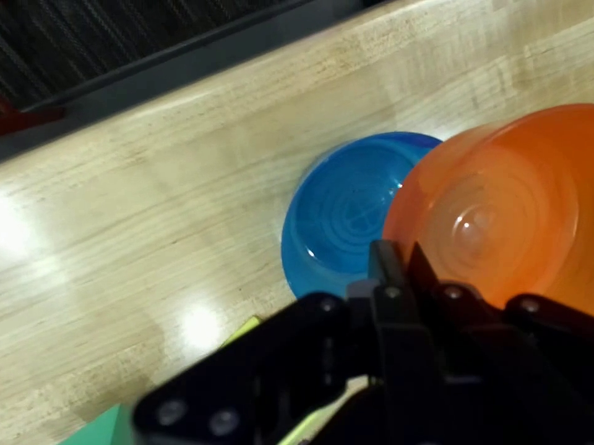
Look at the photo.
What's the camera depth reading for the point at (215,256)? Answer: Roughly 28.3 centimeters from the viewpoint.
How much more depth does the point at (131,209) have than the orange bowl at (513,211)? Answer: 6.4 centimeters more distance.
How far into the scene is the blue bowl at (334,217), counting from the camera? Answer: That's 28.4 centimeters.
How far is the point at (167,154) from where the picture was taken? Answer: Depth: 25.6 centimeters.
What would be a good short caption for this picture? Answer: Gripper holding an orange bowl near a blue one
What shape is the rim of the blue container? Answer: Its rim is round.
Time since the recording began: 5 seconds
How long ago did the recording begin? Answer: 5 seconds ago
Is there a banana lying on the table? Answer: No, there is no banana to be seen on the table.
